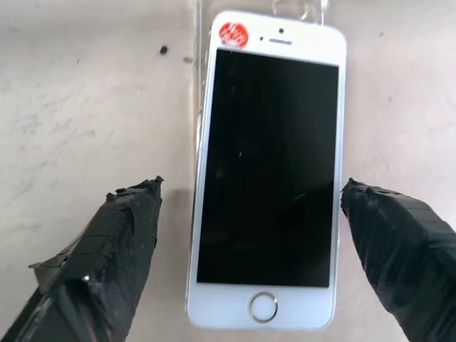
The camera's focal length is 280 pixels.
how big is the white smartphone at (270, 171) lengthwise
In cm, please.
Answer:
Looks like 11.7 centimetres.
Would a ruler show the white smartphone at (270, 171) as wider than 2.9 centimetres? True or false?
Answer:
true
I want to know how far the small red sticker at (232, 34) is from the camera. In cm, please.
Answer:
Estimated at 10.6 centimetres.
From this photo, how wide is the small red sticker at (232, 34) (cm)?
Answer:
roughly 1.1 centimetres
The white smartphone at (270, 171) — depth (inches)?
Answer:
The white smartphone at (270, 171) sits about 4.1 inches away.
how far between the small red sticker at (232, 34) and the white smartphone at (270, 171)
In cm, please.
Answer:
I'd say 5.4 centimetres.
